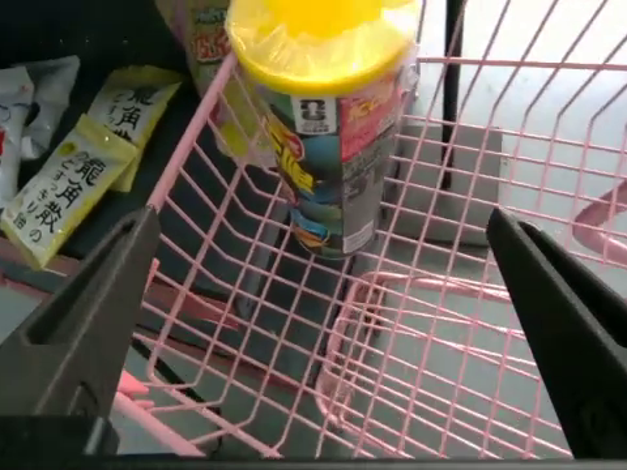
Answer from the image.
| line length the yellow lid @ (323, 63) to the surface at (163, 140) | 0.466 metres |
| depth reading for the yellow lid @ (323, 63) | 0.142 metres |
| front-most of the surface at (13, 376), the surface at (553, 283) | the surface at (13, 376) |
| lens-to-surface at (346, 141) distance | 0.179 metres |
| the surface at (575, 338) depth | 0.085 metres |
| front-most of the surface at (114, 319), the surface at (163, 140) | the surface at (114, 319) |
